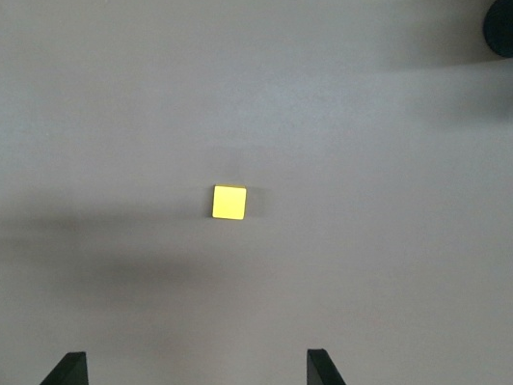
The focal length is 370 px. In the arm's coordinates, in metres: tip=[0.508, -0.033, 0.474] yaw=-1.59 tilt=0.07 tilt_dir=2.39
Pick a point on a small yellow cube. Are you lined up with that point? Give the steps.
Small yellow cube: at (229, 198)
Where the gripper would land: (225, 213)
Gap right in the picture ≈ 0.007 m
Gap up in the picture ≈ 0.024 m
Picture right, in the arm's axes = (cos(yaw), sin(yaw)) = (cos(-1.59), sin(-1.59)) = (-0.019, -1.000)
Picture up, in the arm's axes = (-sin(yaw), cos(yaw)) = (1.000, -0.019)
Move = gap right × picture right + gap up × picture up = 0.007 × (-0.019, -1.000) + 0.024 × (1.000, -0.019) = (0.024, -0.007) m
Goal = tip + move = (0.508, -0.033) + (0.024, -0.007) = (0.532, -0.040) m
Length of the move = √(0.024² + (-0.007)²) = 0.025 m
Lined up (within 0.02 m)? 0.025 ≥ 0.02, so no
